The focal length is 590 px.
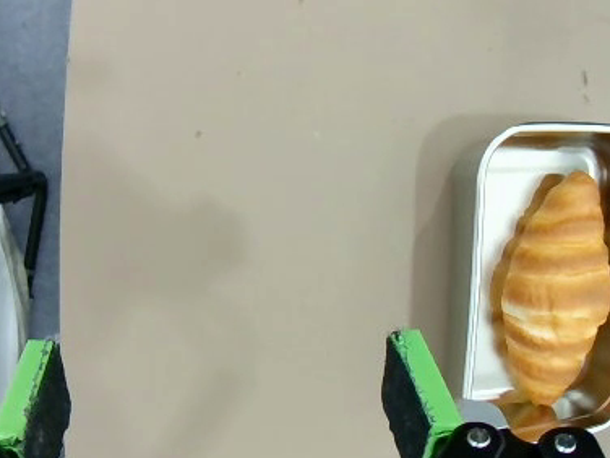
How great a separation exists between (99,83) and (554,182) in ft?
0.924

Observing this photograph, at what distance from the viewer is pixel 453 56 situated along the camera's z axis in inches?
13.06

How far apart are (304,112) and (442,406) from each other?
9.19 inches

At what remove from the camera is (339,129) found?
12.96 inches

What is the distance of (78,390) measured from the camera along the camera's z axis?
0.332 metres

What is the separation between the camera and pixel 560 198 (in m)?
0.331

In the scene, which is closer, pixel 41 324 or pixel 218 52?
pixel 218 52

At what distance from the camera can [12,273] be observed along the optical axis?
103.6 centimetres

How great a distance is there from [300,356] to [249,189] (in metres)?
0.105

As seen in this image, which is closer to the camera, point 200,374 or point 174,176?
point 174,176

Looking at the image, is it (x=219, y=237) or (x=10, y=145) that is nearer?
(x=219, y=237)

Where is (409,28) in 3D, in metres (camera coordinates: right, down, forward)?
(0.062, -0.115, 0.325)

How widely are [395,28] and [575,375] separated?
24.3cm

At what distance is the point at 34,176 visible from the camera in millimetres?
971

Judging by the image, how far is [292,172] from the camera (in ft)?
1.081

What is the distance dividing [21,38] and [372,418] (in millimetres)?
1052

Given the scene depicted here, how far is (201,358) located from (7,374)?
31.51 inches

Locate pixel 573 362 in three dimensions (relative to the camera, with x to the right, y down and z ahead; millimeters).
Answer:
(167, 84, 336)

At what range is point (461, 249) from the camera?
34.6 cm

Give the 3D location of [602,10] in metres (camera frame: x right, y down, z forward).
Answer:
(0.202, -0.142, 0.341)

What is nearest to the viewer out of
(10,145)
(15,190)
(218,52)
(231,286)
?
(218,52)

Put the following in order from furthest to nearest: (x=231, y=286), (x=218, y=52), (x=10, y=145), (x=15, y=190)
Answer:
(x=10, y=145)
(x=15, y=190)
(x=231, y=286)
(x=218, y=52)

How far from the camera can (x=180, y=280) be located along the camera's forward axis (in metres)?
0.330
